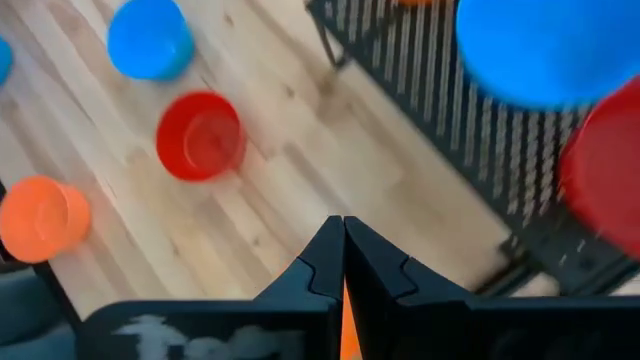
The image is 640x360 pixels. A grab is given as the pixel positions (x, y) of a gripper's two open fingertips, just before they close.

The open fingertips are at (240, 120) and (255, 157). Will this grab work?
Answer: No

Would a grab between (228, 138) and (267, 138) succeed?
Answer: Yes

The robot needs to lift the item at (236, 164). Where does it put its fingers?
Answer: [[226, 149], [259, 166]]

